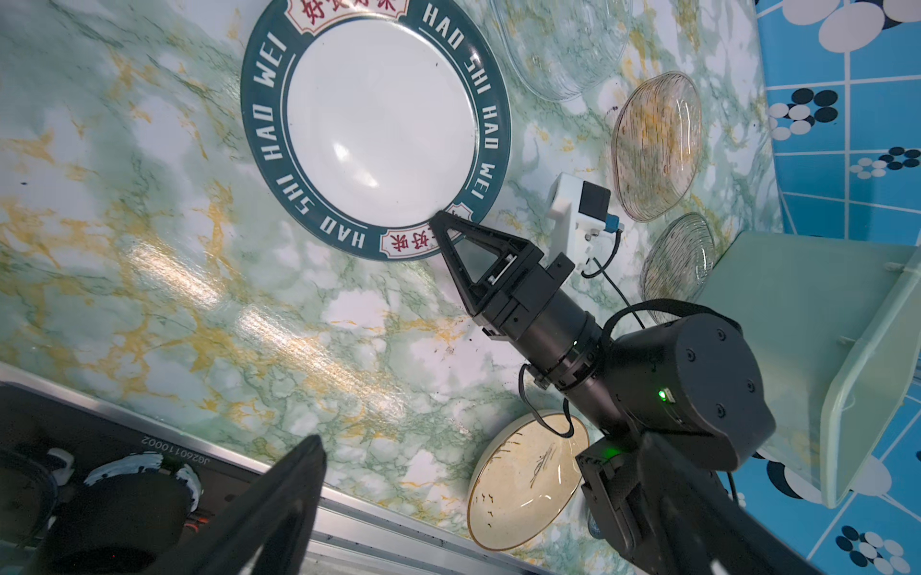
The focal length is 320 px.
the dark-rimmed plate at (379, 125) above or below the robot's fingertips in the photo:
above
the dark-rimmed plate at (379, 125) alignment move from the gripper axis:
2.8 in left / 2.8 in up
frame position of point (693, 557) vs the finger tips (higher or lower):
lower
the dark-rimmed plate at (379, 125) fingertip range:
8.8 in
